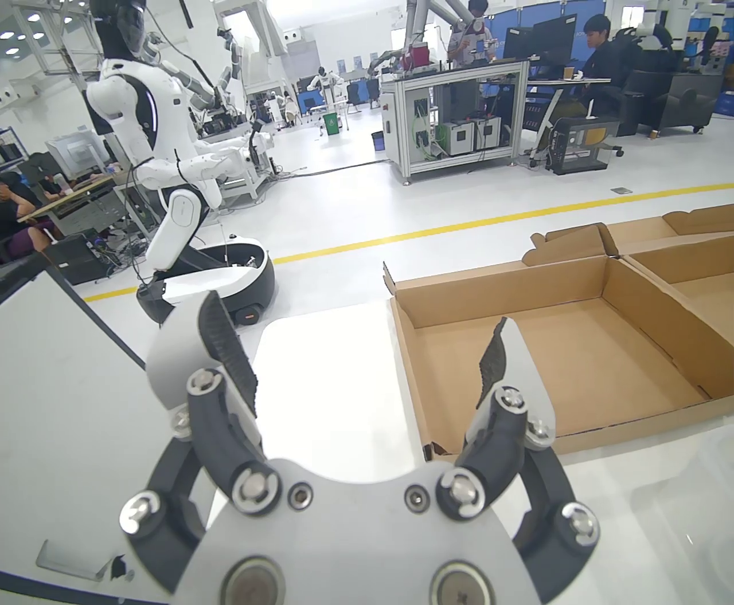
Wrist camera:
- the point at column 635, row 416 vs the point at column 358, row 9, which is further away
Options: the point at column 358, row 9 | the point at column 635, row 416
- the point at column 358, row 9
- Using depth, how far is the point at column 450, row 216 from the point at column 336, row 82?
Options: 5.99 m | 10.46 m
- 5.99 m
- Need the closer of the point at column 253, row 228 and the point at column 298, row 20 to the camera.
Options: the point at column 253, row 228 | the point at column 298, row 20
- the point at column 253, row 228
- depth of the point at column 461, row 26
Options: 2.48 m | 1.34 m
- 2.48 m
- The point at column 336, row 82 — depth?
Options: 3.15 m | 6.05 m | 1.64 m
- 6.05 m
